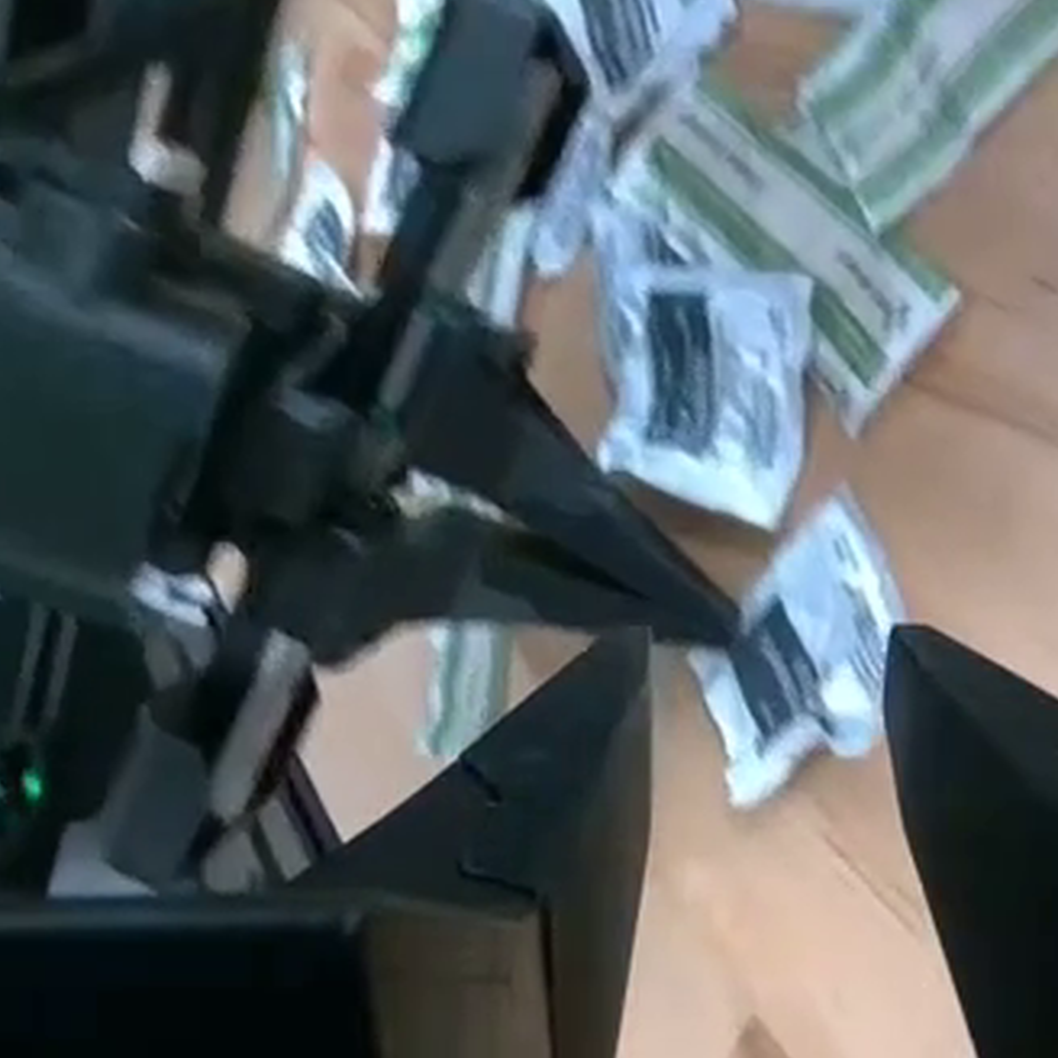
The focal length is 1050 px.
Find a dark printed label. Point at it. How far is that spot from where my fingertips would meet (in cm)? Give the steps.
Where the fingertips would meet: pixel (784, 661), depth ≈ 10.9 cm
Dark printed label: pixel (682, 327), depth ≈ 23.0 cm
Forward = object depth - fingertip depth = 23.0 - 10.9 = 12.1 cm
Right of the fingertips ≈ -1.1 cm
Down from the fingertips ≈ -5.3 cm
Straight-line distance = √(forward² + right² + down²) = √(12.1² + (-1.1)² + (-5.3)²) = 13.3 cm
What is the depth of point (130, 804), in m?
0.198
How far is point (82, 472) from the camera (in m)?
0.147
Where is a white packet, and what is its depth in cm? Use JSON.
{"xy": [788, 688], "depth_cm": 20.0}
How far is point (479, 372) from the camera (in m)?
0.203
